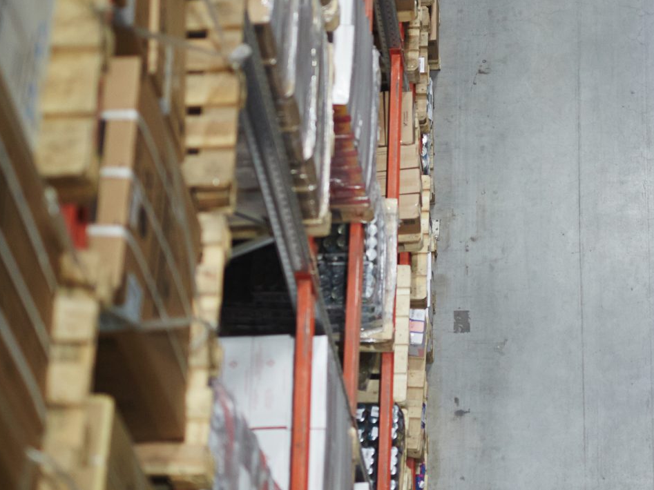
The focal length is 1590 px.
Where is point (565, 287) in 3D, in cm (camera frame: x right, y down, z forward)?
(155, 28, 1032)

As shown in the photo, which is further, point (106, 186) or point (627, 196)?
point (627, 196)

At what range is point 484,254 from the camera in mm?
10538

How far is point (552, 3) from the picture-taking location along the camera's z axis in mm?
11410

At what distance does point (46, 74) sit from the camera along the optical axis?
11.8 ft

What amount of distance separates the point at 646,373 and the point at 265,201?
4.61m

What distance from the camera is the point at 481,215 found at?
10.7 m

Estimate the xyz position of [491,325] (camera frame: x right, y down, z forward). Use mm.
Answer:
(1066, 521, 10292)

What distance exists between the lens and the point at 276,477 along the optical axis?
20.9 feet

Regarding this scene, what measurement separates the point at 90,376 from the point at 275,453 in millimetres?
2903

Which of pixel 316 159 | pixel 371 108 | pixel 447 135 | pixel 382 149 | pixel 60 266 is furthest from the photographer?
pixel 447 135

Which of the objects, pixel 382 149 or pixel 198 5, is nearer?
pixel 198 5

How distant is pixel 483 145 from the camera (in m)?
10.9

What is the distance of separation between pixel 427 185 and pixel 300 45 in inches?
170

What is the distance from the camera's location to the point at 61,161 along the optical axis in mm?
3535

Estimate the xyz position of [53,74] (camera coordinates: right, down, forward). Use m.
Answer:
(-0.61, -0.38, 3.61)

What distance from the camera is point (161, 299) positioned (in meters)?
4.27

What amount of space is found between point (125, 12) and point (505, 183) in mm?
6941

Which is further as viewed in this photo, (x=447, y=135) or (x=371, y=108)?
(x=447, y=135)

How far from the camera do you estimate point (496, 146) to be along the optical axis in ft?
35.8

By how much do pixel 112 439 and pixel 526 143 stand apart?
748cm

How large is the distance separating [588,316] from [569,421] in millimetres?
732

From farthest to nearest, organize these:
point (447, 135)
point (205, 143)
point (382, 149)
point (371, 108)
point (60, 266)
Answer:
1. point (447, 135)
2. point (382, 149)
3. point (371, 108)
4. point (205, 143)
5. point (60, 266)
